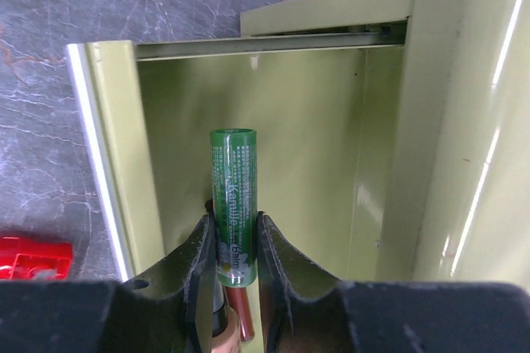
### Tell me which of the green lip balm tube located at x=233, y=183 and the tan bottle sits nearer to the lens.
the green lip balm tube

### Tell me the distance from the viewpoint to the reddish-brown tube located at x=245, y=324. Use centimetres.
20 cm

